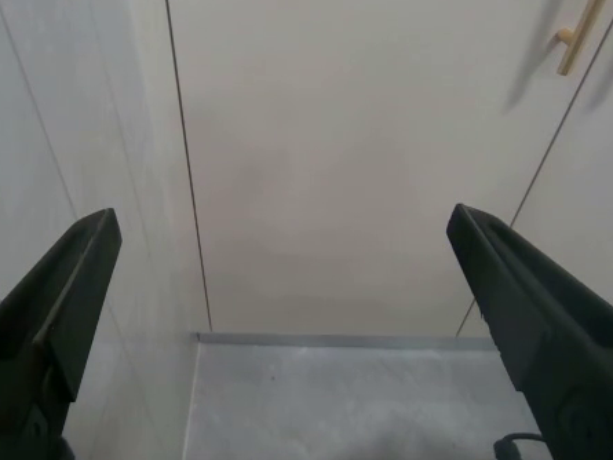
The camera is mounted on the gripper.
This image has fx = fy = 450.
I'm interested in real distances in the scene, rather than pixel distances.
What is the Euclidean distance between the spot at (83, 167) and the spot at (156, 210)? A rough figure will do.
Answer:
~19 centimeters
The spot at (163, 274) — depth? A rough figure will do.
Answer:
~50 centimeters
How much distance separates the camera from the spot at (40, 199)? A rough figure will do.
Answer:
~23 centimeters
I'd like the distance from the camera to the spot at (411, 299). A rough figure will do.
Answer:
~68 centimeters
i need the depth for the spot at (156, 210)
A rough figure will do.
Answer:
~47 centimeters
